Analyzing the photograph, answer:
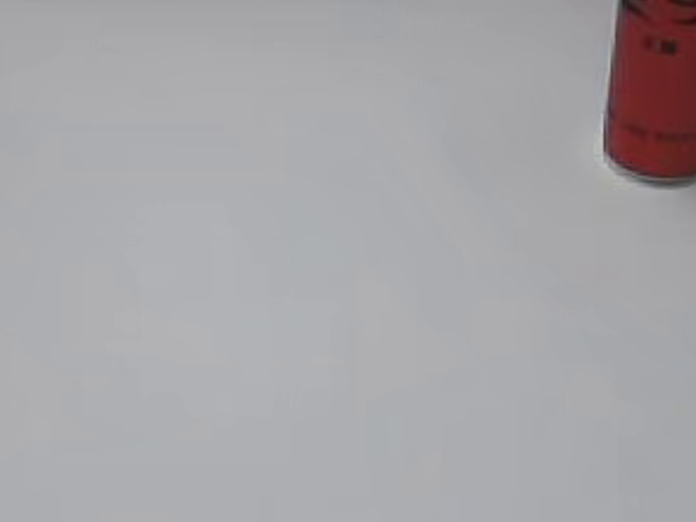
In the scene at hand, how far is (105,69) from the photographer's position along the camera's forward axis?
631mm

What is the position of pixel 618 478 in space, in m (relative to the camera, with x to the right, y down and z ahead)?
(0.094, 0.076, 0.402)

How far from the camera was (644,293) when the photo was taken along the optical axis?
0.470 m

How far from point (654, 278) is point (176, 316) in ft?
0.646

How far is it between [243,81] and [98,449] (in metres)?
0.243

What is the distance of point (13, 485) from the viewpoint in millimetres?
427

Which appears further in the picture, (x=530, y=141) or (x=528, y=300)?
(x=530, y=141)

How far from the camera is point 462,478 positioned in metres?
0.408

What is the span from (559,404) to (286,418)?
0.335ft

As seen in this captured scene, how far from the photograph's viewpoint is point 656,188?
0.519 metres

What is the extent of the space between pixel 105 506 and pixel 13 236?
16.8 cm

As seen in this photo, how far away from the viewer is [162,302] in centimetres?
49.2

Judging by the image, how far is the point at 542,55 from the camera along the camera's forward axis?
608mm

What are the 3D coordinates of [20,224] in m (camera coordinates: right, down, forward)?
(-0.150, -0.016, 0.540)

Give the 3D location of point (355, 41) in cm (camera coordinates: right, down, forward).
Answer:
(0.4, -11.7, 63.3)

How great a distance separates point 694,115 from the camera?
49.8 cm

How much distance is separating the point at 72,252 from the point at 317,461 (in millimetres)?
168

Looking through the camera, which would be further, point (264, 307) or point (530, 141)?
point (530, 141)

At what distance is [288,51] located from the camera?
0.632 m

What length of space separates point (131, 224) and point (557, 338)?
0.201 metres
